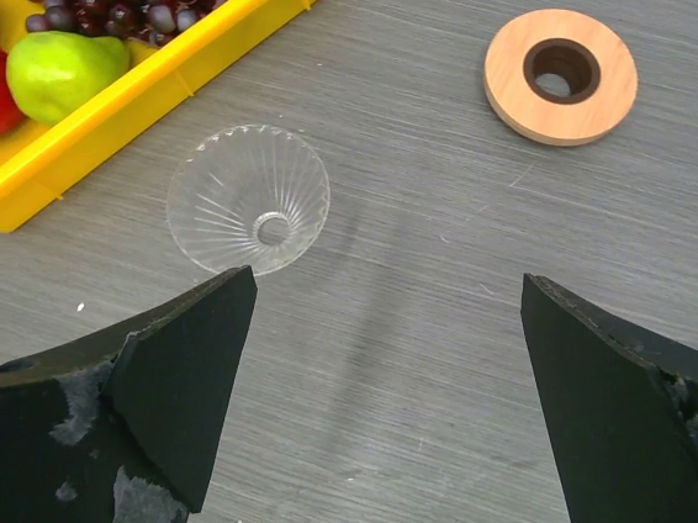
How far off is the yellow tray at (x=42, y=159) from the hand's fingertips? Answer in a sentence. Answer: Measured from the fingertips, the yellow tray is 28.8cm away.
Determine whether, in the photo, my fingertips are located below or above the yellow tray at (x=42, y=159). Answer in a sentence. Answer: In the photo, the fingertips are below the yellow tray at (x=42, y=159).
